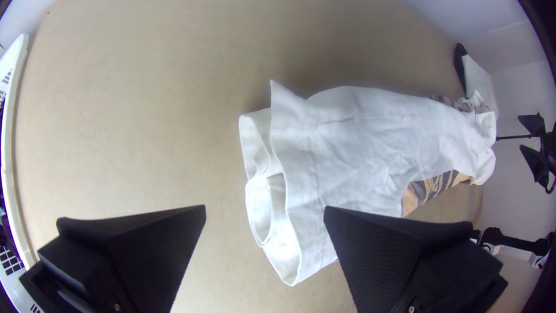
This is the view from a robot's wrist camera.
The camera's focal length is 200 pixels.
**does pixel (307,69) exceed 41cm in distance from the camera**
no

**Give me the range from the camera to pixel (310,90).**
It's 18.9cm away.

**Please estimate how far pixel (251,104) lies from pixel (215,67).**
About 4.9cm, straight-line.

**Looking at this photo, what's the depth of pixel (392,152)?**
It's about 18.2cm away.

